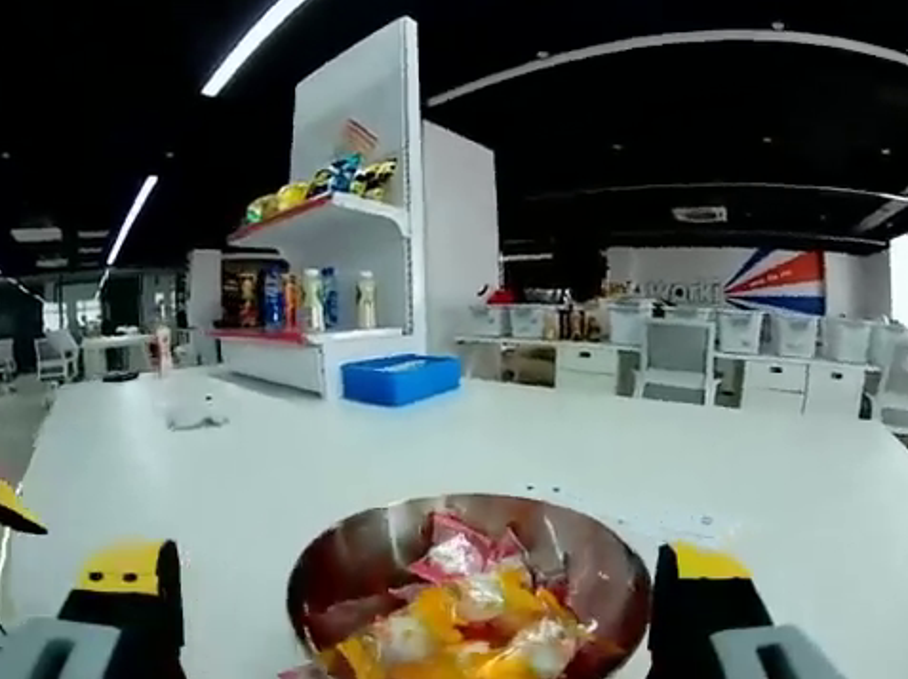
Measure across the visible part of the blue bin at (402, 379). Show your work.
Physical span ≈ 31.6 cm
Opposite edges: (341, 380), (459, 380)
Apparent span = 459 - 341 = 118 px
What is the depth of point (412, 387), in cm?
96.3
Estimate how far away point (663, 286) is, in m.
7.018
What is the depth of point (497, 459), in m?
0.584
